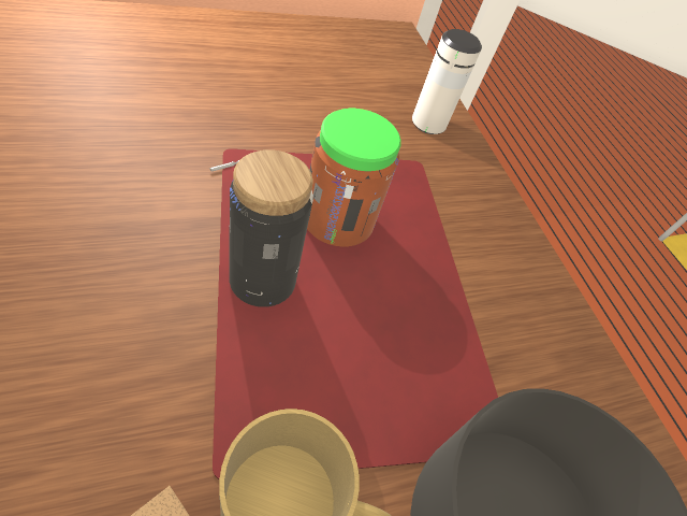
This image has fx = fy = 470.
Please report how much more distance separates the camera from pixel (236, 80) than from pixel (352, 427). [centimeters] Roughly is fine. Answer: approximately 27 cm
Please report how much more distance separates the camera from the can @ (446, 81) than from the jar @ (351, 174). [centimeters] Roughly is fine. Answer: approximately 18 cm
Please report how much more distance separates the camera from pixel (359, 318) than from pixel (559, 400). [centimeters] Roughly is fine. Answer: approximately 11 cm
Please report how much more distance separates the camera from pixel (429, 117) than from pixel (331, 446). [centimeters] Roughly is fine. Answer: approximately 32 cm
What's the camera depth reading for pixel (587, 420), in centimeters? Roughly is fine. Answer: approximately 37 cm
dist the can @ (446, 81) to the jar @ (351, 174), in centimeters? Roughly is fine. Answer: approximately 27 cm
